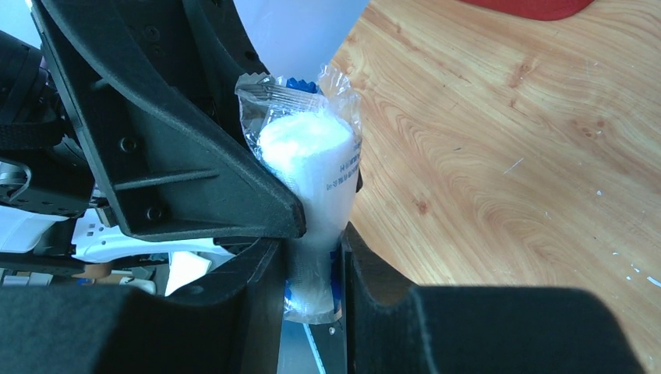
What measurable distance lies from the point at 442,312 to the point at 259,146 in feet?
0.280

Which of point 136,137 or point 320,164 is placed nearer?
point 320,164

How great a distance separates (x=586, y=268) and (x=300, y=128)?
273 millimetres

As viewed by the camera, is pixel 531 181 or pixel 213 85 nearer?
pixel 213 85

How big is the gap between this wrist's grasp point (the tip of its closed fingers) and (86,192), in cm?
18.3

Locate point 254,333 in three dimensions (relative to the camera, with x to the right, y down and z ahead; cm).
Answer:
(-1.7, 3.4, 7.6)

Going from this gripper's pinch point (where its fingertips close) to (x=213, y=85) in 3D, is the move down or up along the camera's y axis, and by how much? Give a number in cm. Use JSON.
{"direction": "up", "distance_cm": 6.6}

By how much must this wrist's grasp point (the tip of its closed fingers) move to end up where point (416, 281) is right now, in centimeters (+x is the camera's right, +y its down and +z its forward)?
(10.3, 8.6, 21.7)

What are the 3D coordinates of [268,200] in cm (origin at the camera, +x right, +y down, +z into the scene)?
(-1.9, 0.5, 10.8)

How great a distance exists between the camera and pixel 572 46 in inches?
11.96

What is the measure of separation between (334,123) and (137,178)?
83mm

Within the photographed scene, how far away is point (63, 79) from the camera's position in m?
0.120

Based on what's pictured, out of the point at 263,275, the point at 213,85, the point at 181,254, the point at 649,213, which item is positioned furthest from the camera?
the point at 181,254

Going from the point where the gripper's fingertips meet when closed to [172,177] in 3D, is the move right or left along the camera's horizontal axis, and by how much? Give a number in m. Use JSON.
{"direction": "left", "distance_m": 0.051}

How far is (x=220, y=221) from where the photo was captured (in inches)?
4.89

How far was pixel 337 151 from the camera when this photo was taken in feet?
0.335

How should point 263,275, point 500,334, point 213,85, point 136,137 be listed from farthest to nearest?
1. point 213,85
2. point 136,137
3. point 263,275
4. point 500,334

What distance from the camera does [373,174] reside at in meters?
0.454

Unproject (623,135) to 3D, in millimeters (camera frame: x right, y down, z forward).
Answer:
(233, -39, 261)

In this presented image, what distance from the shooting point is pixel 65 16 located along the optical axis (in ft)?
0.353

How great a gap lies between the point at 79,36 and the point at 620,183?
0.343 m

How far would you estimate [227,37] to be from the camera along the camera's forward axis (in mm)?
151

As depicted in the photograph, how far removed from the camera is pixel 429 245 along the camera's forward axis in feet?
1.199

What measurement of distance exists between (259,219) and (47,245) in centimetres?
43.5

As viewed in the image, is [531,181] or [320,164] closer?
[320,164]

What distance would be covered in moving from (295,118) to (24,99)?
0.158 m

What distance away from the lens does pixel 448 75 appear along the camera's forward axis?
40.0 cm
